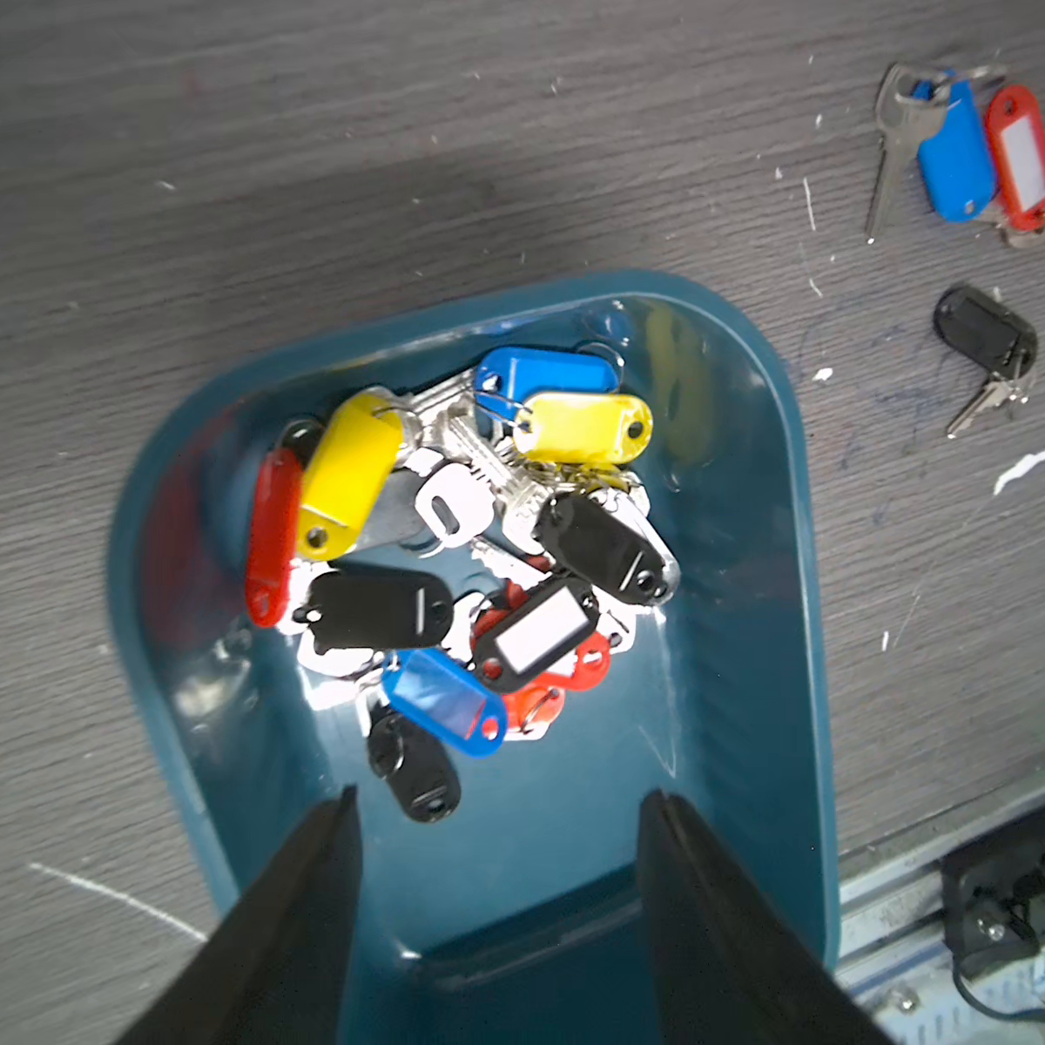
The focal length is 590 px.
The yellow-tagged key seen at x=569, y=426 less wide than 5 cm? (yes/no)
Yes
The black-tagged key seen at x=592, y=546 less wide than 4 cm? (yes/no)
Yes
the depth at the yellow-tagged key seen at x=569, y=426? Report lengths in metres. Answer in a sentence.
The yellow-tagged key seen at x=569, y=426 lies at roughly 0.184 m from the camera.
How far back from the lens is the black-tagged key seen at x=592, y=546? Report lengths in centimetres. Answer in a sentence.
The black-tagged key seen at x=592, y=546 appears at a camera distance of 19.8 cm.
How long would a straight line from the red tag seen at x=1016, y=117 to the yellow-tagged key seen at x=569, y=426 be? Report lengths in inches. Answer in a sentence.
Going straight from the red tag seen at x=1016, y=117 to the yellow-tagged key seen at x=569, y=426 covers 7.9 in.
